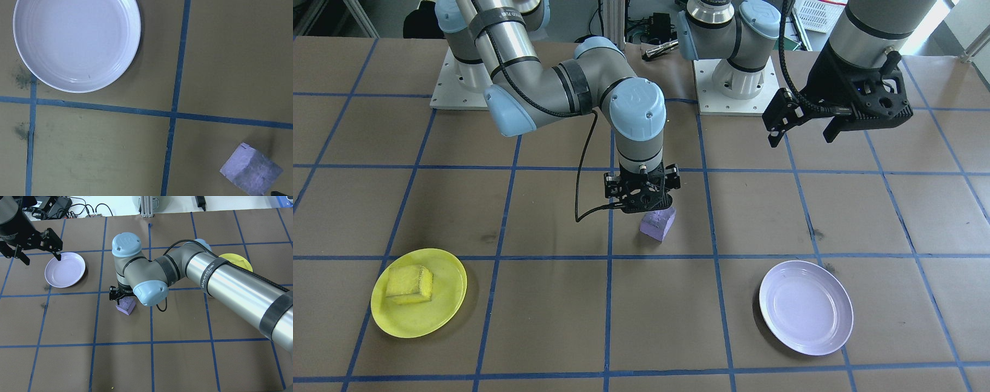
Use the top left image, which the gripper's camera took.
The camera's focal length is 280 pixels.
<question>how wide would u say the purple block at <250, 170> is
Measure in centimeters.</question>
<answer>7.8 cm wide.</answer>
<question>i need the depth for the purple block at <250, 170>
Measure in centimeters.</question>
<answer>Around 43.1 cm.</answer>
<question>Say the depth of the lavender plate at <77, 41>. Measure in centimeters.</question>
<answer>That's 45.8 cm.</answer>
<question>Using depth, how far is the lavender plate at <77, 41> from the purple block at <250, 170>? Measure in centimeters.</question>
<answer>Straight line: 34.3 cm.</answer>
